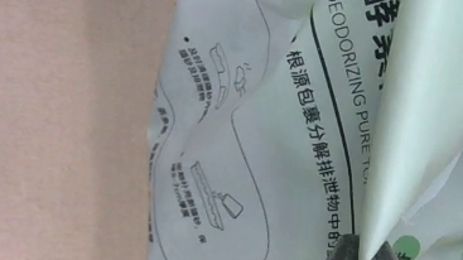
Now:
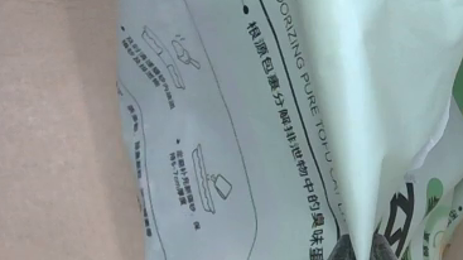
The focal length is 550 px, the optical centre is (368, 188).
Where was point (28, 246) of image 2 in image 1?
[34, 211]
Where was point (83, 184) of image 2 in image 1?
[110, 157]
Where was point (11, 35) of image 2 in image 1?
out of view
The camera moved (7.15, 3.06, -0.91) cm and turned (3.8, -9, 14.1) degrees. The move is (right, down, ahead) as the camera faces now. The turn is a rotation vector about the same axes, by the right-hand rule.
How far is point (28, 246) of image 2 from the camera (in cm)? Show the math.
In image 1: (34, 211)
Lens distortion: small
With the camera's turn undone = (34, 211) rotated by (-3.8, 9, -14.1) degrees = (158, 310)
Parallax in x = 158 − 28 = 130 px
Pixels from centre = 158 − 368 = -210 px
Depth = (focal length × move right − pixels from centre × move ahead) ÷ parallax = (550 × 7.15 − (-210) × (-0.91)) ÷ 130 = (3932.5 − 191.1) ÷ 130 = 3741.4 ÷ 130 = 28.8 cm
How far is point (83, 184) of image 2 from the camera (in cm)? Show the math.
In image 1: (110, 157)
Lens distortion: small
With the camera's turn undone = (110, 157) rotated by (-3.8, 9, -14.1) degrees = (212, 244)
Parallax in x = 212 − 83 = 129 px
Pixels from centre = 212 − 368 = -156 px
Depth = (focal length × move right − pixels from centre × move ahead) ÷ parallax = (550 × 7.15 − (-156) × (-0.91)) ÷ 129 = (3932.5 − 141.96) ÷ 129 = 3790.54 ÷ 129 = 29.4 cm
